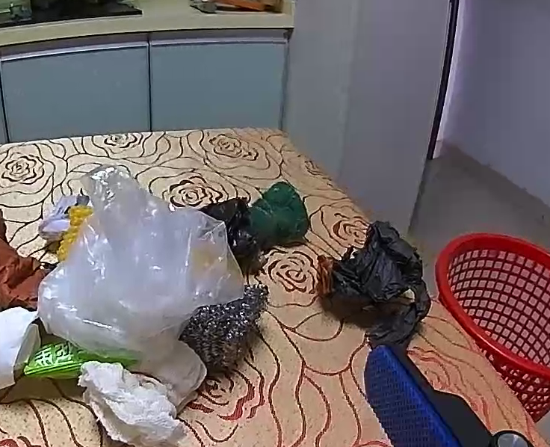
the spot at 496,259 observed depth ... 48.1 cm
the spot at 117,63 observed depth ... 100.3 cm
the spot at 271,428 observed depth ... 24.5 cm
